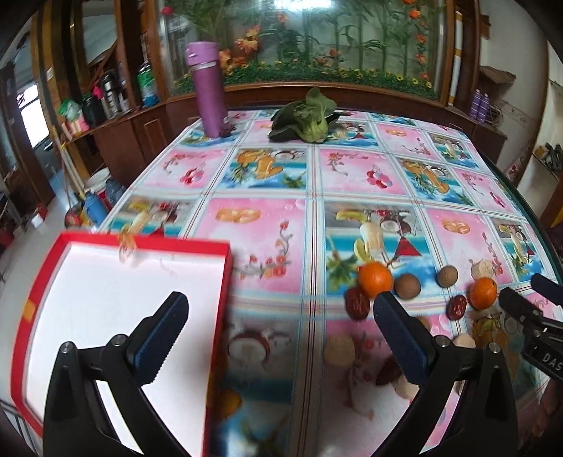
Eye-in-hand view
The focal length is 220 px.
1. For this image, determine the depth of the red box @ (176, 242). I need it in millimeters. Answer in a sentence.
Seen from the camera, the red box @ (176, 242) lies at a depth of 192 millimeters.
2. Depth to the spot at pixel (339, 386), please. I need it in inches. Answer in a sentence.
The spot at pixel (339, 386) is at a depth of 4.9 inches.
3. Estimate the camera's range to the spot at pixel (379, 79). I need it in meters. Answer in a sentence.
The spot at pixel (379, 79) sits 0.986 meters from the camera.
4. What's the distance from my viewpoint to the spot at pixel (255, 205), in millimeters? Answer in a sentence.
In camera coordinates, the spot at pixel (255, 205) has a depth of 266 millimeters.
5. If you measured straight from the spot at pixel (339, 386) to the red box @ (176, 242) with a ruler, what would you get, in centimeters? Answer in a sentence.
The spot at pixel (339, 386) and the red box @ (176, 242) are 18.8 centimeters apart.
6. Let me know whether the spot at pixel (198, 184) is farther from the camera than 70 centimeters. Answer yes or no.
No
